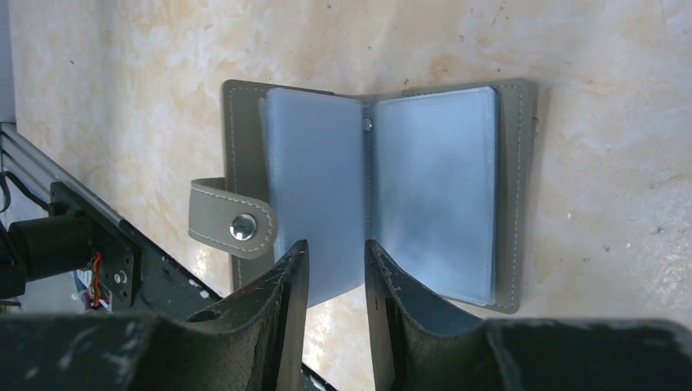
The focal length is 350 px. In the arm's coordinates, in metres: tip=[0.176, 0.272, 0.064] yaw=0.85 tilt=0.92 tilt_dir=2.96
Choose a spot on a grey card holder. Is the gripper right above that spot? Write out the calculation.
Grey card holder: at (241, 106)
Where the gripper would land: (384, 229)
Error right in the picture ≈ -0.032 m
Error up in the picture ≈ 0.058 m
Picture right, in the arm's axes = (cos(yaw), sin(yaw)) = (cos(0.85), sin(0.85)) = (0.660, 0.751)
Picture up, in the arm's axes = (-sin(yaw), cos(yaw)) = (-0.751, 0.660)
Move = error right · picture right + error up · picture up = -0.032 · (0.660, 0.751) + 0.058 · (-0.751, 0.660) = (-0.065, 0.014) m
New position = tip + move = (0.176, 0.272) + (-0.065, 0.014) = (0.111, 0.286) m
Length of the move = √((-0.065)² + 0.014²) = 0.066 m
Lined up (within 0.02 m)? 0.066 ≥ 0.02, so no
